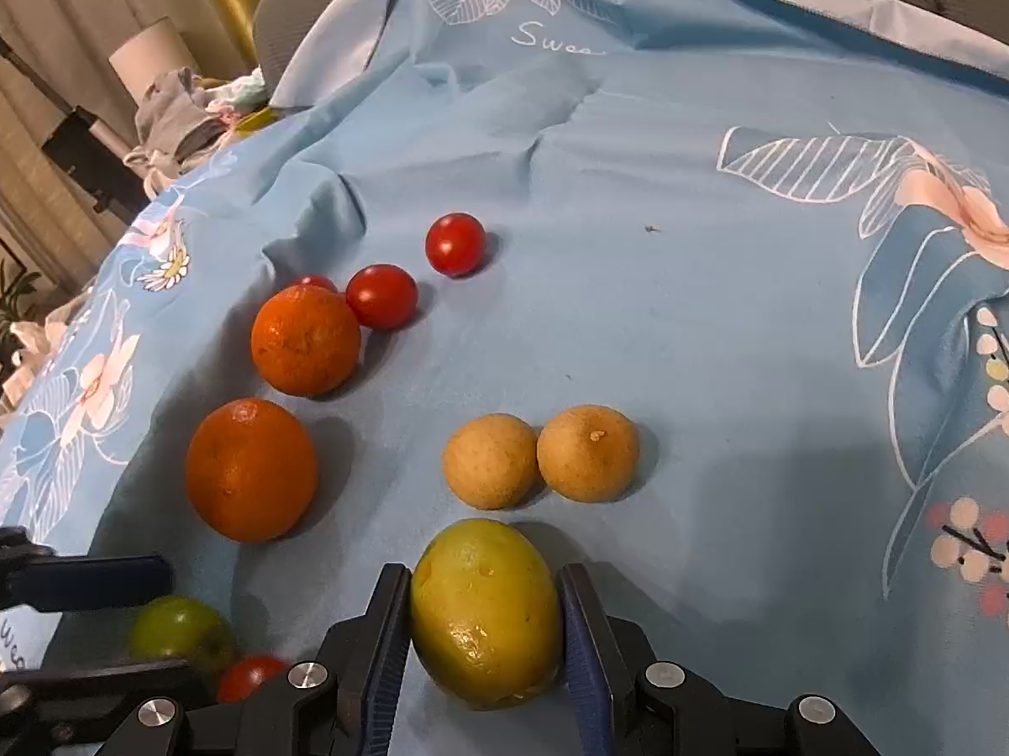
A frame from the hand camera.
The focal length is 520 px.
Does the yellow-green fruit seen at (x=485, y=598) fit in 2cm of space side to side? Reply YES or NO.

NO

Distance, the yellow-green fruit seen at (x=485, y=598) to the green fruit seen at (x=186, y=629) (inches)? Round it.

approx. 4in

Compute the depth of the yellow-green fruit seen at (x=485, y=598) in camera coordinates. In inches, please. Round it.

approx. 4in

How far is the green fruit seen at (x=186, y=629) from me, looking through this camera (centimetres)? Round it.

approx. 12cm

